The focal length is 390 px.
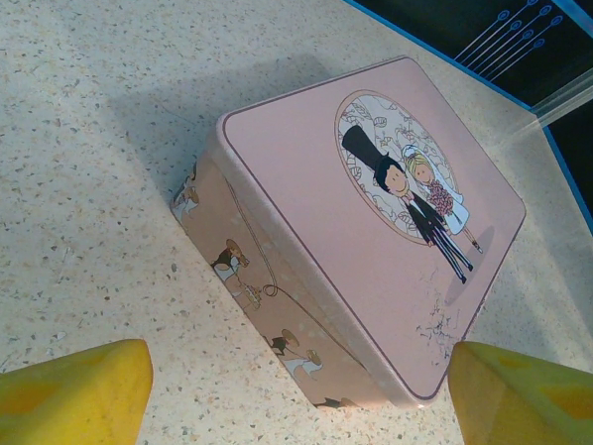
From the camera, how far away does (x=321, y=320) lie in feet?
0.66

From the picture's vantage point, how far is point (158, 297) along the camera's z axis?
0.22 m

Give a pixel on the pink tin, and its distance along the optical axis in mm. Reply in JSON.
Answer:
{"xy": [373, 232], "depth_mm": 216}

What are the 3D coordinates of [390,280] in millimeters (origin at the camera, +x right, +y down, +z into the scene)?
(50, 31, 207)

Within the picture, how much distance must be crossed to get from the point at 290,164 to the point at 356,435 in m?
0.18

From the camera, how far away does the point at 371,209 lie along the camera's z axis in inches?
8.77

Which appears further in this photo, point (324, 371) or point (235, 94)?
point (235, 94)

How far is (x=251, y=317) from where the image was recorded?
0.24 metres

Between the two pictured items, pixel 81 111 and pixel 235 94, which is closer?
pixel 81 111

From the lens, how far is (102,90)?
0.26 meters

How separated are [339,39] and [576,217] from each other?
511 mm

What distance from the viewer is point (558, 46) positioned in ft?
2.23

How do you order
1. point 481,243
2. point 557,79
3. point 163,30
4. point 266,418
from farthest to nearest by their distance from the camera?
1. point 557,79
2. point 163,30
3. point 481,243
4. point 266,418

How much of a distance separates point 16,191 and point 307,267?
16.1 cm

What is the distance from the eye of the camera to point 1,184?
0.20 meters

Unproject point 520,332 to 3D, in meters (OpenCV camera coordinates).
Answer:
(0.239, 0.117, 0.411)

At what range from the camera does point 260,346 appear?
243 mm

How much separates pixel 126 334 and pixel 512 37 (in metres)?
0.74
